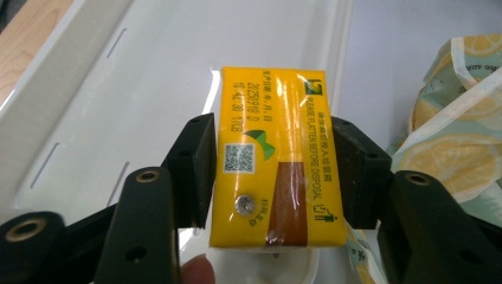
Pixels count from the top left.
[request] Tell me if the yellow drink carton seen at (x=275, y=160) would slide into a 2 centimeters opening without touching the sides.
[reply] no
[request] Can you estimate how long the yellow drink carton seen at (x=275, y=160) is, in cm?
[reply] 6.7 centimeters
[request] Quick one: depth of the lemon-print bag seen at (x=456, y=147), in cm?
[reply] 13.2 centimeters
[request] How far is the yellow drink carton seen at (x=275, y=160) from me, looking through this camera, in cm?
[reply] 8.9 centimeters
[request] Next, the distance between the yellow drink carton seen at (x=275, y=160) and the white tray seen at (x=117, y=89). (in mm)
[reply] 177 millimeters
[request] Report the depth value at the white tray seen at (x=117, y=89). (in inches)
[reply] 8.3 inches
